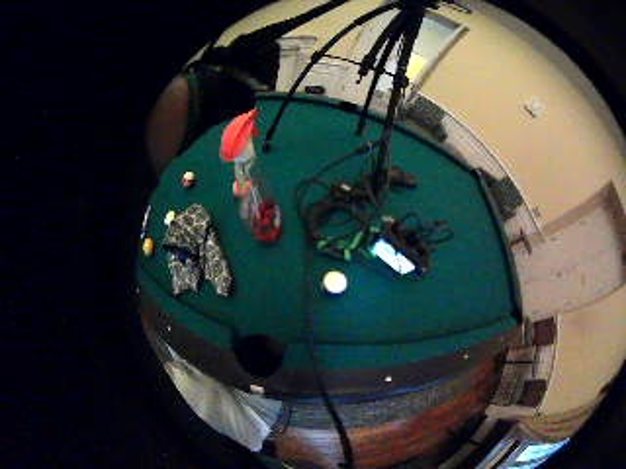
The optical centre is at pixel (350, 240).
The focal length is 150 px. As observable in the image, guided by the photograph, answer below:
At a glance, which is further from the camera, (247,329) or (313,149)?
(313,149)

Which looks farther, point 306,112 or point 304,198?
point 306,112

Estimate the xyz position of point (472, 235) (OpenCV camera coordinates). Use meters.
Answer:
(0.546, -0.020, 0.541)

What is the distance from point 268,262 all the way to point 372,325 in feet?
0.971

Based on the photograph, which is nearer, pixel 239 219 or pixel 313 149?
pixel 239 219

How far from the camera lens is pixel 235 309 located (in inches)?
10.54

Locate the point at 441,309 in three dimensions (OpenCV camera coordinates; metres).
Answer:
(0.277, 0.214, 0.380)

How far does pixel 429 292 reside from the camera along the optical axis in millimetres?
395

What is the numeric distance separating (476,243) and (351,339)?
642mm

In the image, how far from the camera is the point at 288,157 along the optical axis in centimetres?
48.0

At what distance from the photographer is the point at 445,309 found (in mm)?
383

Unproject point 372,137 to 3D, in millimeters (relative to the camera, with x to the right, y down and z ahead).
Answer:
(113, -523, 655)

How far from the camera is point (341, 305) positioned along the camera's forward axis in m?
0.334

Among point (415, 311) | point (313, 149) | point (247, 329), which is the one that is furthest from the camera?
point (313, 149)

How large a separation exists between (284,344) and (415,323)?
337 mm

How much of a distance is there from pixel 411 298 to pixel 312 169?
1.714 feet

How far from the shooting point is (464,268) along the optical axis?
18.11 inches

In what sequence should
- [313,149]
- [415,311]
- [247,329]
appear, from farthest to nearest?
[313,149] → [415,311] → [247,329]

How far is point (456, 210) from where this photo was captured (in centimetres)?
57.2

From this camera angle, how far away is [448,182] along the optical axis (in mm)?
644

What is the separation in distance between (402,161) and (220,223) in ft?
2.415

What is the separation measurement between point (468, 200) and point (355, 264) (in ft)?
2.385

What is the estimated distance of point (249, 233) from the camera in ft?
1.119
